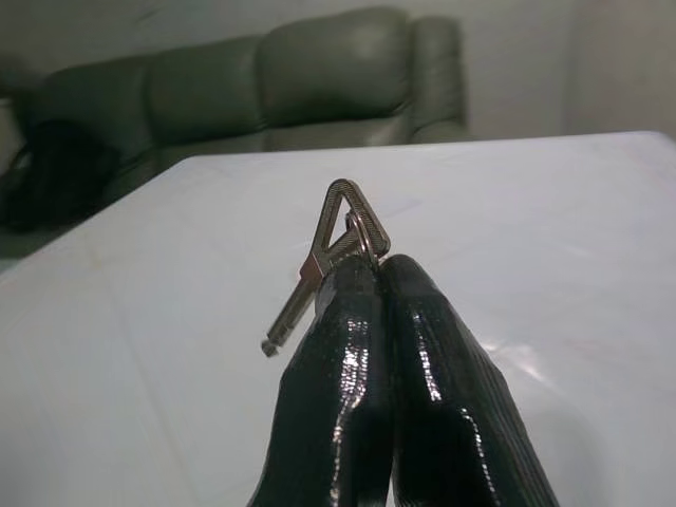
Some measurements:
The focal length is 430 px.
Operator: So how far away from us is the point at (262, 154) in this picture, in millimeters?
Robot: 903 mm
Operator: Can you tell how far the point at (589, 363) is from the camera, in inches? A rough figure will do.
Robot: 10 in
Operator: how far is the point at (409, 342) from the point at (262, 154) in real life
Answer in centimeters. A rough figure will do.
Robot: 88 cm
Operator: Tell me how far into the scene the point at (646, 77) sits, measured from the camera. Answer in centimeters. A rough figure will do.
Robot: 91 cm
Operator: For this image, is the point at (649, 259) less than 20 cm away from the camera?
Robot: no
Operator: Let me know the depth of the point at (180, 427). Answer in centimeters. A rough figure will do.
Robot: 25 cm
